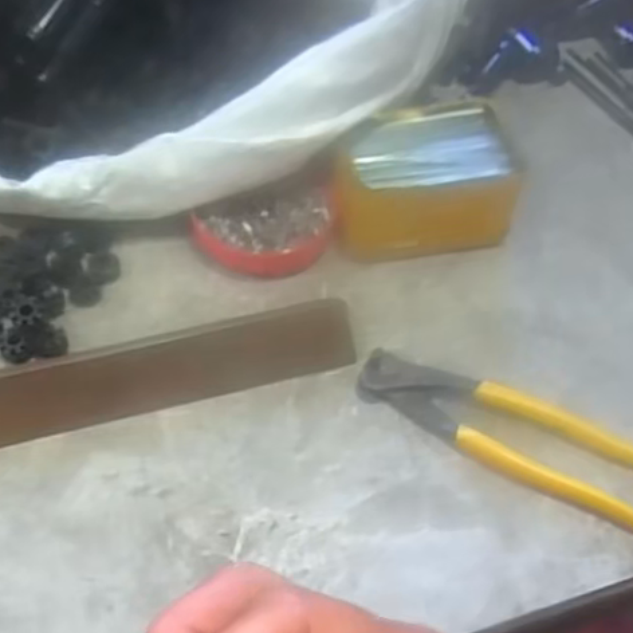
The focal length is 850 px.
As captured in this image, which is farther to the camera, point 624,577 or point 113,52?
point 113,52

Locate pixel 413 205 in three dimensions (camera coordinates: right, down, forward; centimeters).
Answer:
(6.0, -6.8, 54.5)

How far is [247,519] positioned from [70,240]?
0.21 meters

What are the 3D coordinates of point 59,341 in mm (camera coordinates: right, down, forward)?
(-145, 14, 478)

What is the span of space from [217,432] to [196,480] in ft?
0.10

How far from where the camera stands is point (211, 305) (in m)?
0.52

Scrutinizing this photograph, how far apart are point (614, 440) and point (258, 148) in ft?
0.86

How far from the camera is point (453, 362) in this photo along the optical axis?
1.616 feet

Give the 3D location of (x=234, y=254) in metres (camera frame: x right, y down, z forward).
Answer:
(-0.052, -0.038, 0.539)

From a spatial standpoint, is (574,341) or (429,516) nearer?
(429,516)

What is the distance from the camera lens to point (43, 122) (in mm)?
548

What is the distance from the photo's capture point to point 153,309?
508 mm

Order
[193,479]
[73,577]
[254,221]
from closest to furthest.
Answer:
[73,577] < [193,479] < [254,221]

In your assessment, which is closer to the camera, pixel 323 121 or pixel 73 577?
pixel 73 577

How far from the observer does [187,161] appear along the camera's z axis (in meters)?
0.52

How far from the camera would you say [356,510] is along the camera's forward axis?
435 mm

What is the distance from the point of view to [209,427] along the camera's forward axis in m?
0.46

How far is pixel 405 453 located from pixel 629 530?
120mm

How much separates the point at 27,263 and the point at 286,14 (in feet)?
0.77

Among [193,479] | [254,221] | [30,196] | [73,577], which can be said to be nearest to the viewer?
[73,577]

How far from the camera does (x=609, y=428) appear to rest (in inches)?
19.11

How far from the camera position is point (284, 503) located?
0.43 meters

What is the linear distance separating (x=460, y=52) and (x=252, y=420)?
369 mm
